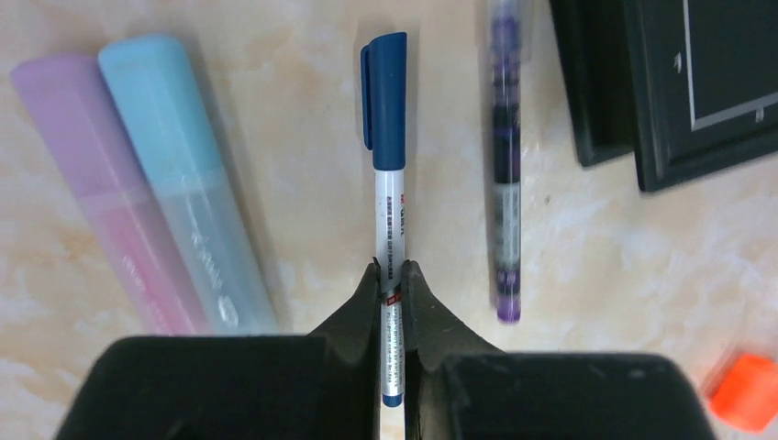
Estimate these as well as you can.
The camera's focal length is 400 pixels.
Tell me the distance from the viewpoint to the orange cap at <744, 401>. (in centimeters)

approximately 18 centimeters

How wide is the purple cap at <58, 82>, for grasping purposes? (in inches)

approximately 1 inch

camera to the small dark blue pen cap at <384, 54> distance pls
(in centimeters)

approximately 12 centimeters

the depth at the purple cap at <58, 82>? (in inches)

approximately 4 inches

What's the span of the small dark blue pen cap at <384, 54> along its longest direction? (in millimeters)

approximately 39 millimeters

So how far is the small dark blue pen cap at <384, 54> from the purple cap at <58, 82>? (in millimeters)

approximately 93 millimeters

